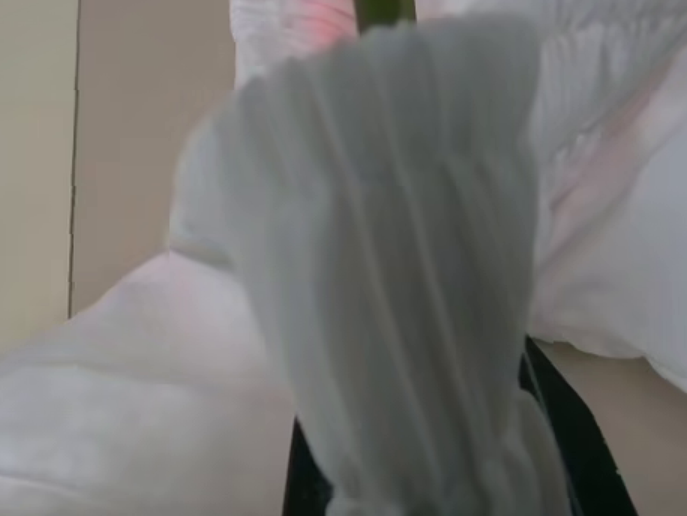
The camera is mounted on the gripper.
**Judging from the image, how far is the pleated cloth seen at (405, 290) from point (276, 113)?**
roughly 2.4 centimetres

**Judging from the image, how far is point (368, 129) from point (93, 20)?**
roughly 24.4 centimetres

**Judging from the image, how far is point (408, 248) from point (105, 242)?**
roughly 18.3 centimetres

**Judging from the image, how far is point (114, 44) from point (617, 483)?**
roughly 25.3 centimetres

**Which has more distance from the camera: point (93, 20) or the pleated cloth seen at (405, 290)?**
Farther: point (93, 20)

